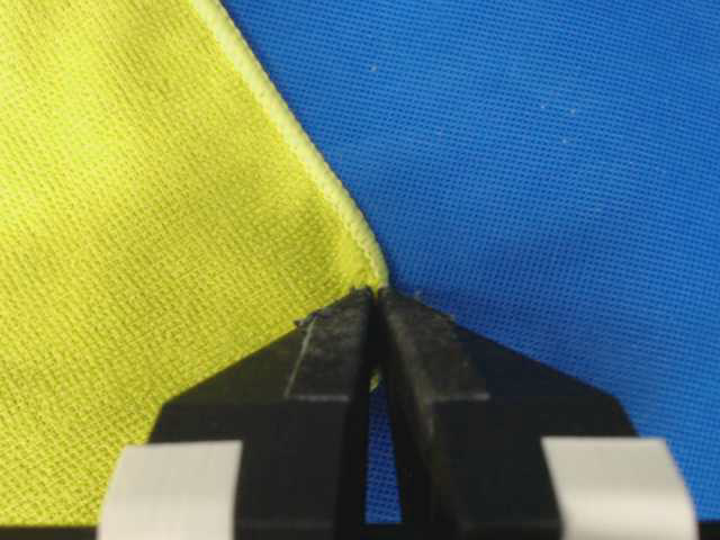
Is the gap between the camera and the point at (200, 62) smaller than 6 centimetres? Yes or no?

no

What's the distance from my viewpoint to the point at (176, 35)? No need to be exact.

15 centimetres

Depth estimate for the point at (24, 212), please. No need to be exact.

14 centimetres

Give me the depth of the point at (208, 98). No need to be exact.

15 centimetres

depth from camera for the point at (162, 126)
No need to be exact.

15 centimetres

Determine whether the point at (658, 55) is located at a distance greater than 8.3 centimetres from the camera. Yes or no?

yes

